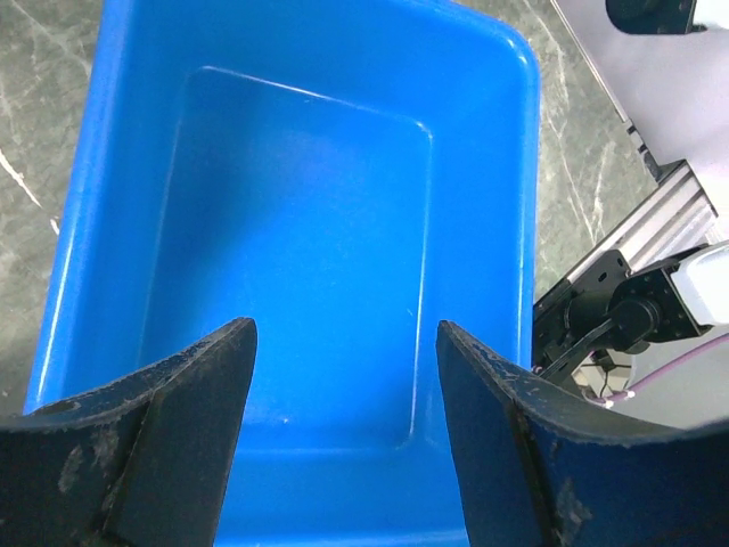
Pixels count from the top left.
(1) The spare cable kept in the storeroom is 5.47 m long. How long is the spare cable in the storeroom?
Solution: 5.47 m
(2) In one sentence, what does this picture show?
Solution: Two dark gripper fingers are held over an empty blue plastic bin, with parts of some black, white and metal equipment off to the right.
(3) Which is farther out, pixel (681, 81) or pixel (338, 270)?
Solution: Between pixel (681, 81) and pixel (338, 270), the greater distance from the camera belongs to pixel (681, 81).
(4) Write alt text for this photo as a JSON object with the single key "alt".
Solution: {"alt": "View from above of an empty blue bin on a grey veined surface, with two dark gripper fingers in the foreground"}
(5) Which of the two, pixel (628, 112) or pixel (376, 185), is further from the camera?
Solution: Of the pair pixel (628, 112) and pixel (376, 185), the one farther out is pixel (628, 112).
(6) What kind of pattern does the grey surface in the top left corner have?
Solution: Pale, marble-like veins
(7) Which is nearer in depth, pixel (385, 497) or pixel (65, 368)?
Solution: Of pixel (385, 497) and pixel (65, 368), the one in front from the camera's view is pixel (65, 368).
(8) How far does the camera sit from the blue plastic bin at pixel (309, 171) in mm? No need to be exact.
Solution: Relative to the camera, the blue plastic bin at pixel (309, 171) sits at a depth of 413 millimetres.
